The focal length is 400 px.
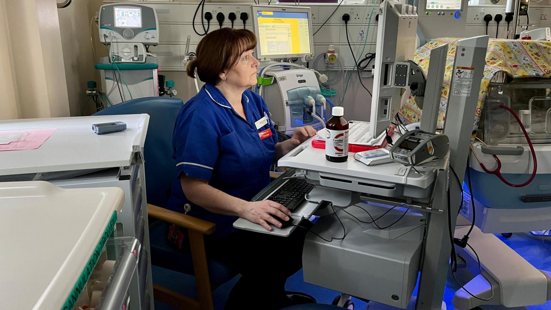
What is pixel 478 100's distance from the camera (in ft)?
4.94

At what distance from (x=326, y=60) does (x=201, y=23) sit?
1.05 metres

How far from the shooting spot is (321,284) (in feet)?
4.14

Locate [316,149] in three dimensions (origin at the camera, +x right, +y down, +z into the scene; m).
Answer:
(0.13, -0.02, 1.26)

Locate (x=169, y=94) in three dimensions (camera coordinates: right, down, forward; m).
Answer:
(-0.76, -0.43, 2.91)

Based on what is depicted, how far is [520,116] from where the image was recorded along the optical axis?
61.8 inches

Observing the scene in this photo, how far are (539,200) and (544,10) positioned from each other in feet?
8.08

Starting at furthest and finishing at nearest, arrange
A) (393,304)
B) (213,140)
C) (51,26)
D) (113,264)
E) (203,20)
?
(203,20)
(51,26)
(213,140)
(393,304)
(113,264)

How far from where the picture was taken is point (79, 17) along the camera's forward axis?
289cm

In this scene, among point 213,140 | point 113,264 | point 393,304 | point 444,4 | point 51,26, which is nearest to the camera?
point 113,264

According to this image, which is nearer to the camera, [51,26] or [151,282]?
[151,282]

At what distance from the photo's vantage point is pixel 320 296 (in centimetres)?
188

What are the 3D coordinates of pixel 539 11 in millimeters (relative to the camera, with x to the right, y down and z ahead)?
(2160, -1176, 3293)

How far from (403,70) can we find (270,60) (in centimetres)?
181

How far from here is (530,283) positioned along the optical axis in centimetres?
163

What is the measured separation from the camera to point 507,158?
1524 mm

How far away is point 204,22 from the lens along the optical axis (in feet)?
10.4

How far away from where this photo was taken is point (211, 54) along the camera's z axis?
1.52 m

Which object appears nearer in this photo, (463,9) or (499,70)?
(499,70)

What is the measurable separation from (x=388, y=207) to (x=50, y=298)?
1.25 metres

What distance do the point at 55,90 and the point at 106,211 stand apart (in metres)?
1.27

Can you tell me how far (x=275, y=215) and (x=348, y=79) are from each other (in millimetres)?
2479

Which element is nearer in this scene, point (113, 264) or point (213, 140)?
point (113, 264)
